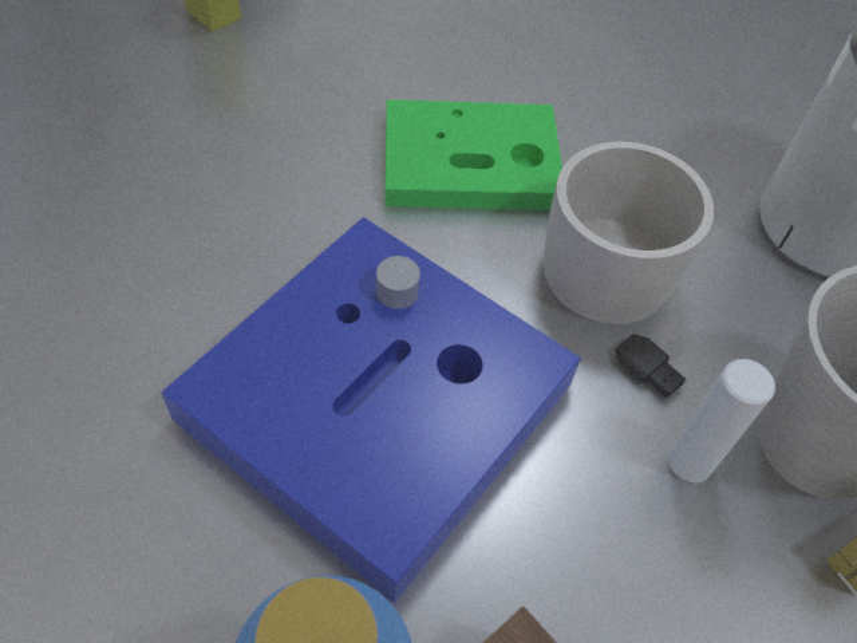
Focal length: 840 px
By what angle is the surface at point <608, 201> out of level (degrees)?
85 degrees
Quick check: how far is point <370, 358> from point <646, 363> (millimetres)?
124 millimetres
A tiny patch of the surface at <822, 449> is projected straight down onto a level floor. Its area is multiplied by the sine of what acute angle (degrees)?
8 degrees
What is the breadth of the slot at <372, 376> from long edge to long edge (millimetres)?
9 millimetres
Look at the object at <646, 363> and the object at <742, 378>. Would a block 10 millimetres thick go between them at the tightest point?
yes
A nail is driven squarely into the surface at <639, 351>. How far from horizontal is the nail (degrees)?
89 degrees
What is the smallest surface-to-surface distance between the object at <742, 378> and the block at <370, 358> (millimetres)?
51 millimetres
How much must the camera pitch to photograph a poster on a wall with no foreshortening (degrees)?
55 degrees
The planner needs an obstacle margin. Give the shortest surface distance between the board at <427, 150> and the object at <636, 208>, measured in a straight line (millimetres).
11 millimetres
